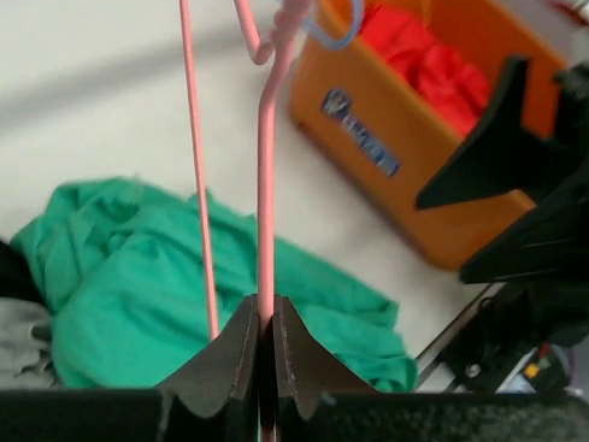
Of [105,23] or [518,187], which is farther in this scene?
[105,23]

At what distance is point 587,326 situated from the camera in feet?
1.49

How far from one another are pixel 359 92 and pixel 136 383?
0.37 meters

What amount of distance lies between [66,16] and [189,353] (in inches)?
18.63

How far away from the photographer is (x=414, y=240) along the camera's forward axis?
1.987ft

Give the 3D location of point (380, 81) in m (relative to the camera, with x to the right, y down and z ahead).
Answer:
(0.086, -0.141, 0.493)

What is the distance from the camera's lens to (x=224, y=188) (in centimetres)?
54.6

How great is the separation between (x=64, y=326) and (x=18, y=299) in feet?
0.18

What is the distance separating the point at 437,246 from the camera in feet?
1.83

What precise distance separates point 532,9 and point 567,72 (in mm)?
471

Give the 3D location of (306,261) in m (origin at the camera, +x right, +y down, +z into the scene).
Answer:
(0.012, 0.044, 0.498)

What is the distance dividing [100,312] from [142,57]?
386 mm

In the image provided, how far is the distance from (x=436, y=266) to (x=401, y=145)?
168 mm

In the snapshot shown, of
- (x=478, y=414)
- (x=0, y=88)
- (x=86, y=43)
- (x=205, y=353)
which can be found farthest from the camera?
(x=86, y=43)

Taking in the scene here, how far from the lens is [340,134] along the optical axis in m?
0.58

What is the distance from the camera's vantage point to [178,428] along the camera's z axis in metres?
0.04

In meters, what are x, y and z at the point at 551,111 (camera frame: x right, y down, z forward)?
(0.341, -0.145, 0.651)

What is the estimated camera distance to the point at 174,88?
23.59 inches

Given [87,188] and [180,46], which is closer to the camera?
[87,188]

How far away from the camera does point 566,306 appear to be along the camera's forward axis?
17.70 inches

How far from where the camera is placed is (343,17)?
0.63 meters

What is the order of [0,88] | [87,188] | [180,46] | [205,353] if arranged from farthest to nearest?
1. [180,46]
2. [0,88]
3. [87,188]
4. [205,353]

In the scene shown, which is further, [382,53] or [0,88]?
[382,53]
